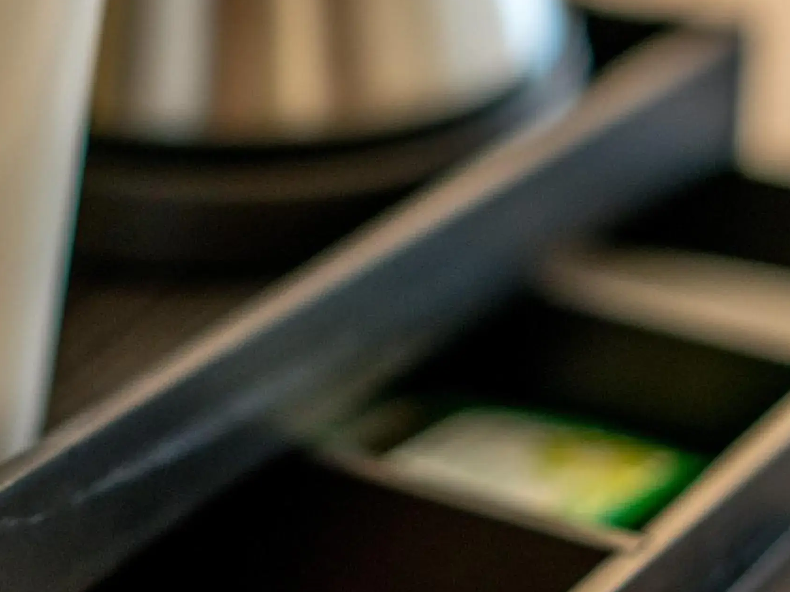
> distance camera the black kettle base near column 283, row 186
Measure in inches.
About 22.4 in.
